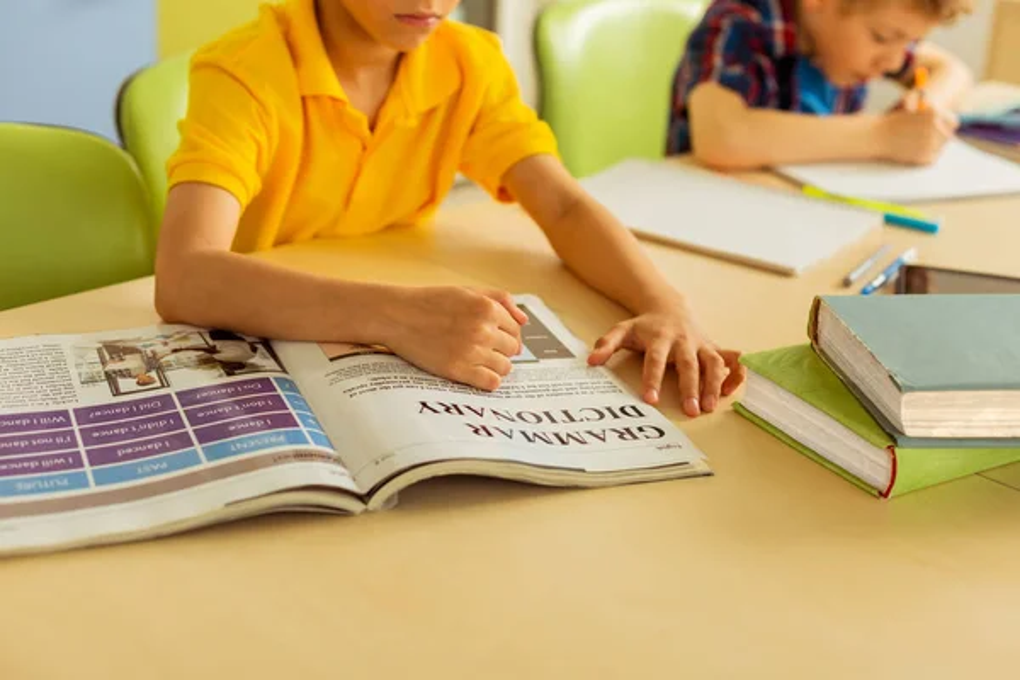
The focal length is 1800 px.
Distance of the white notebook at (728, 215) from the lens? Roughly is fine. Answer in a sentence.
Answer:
It's 5 ft away.
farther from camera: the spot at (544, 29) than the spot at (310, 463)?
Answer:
yes
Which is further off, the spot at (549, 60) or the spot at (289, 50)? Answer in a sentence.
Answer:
The spot at (549, 60) is further away.
